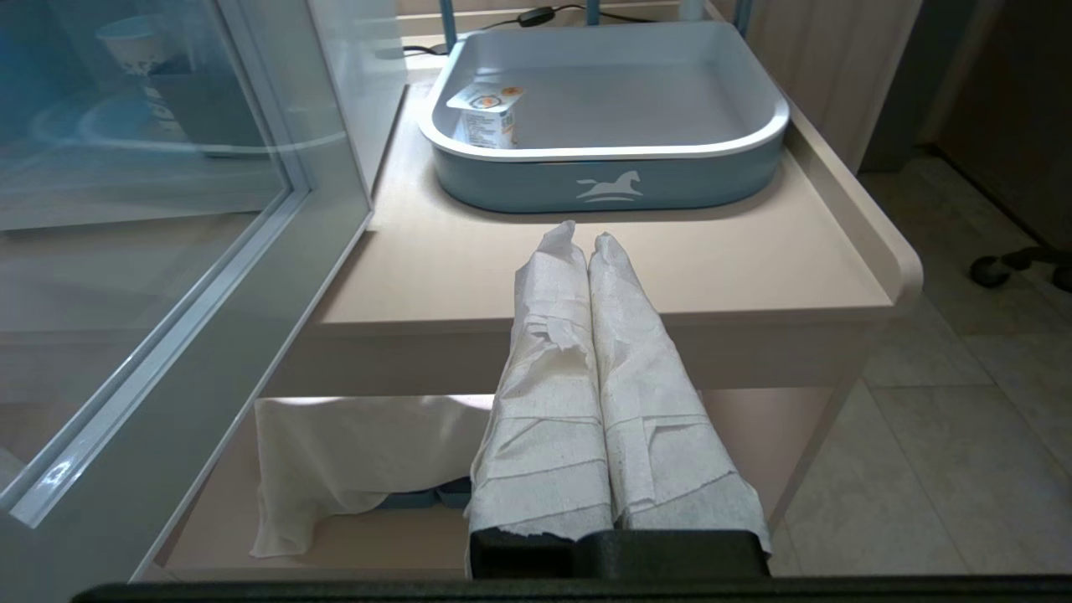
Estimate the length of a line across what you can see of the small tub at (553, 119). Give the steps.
Actual span ≈ 33.8 cm
Edge pixels: (420, 124), (788, 111)
Apparent span = √((788 − 420)² + (124 − 111)²) = 368 px
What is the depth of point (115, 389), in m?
0.26
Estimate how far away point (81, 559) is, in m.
0.23
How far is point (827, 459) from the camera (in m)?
1.26
